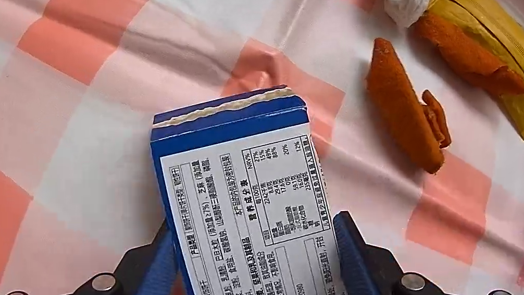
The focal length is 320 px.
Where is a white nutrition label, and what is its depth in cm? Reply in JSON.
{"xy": [250, 234], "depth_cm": 10.5}
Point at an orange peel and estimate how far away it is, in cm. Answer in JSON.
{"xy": [409, 119], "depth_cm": 14.2}
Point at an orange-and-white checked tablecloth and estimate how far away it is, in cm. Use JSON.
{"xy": [57, 15], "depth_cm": 13.8}
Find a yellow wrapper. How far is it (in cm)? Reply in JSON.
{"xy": [505, 46], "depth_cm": 16.2}
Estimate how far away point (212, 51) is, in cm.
14.7
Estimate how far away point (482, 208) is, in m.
0.15
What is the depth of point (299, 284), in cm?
10.3
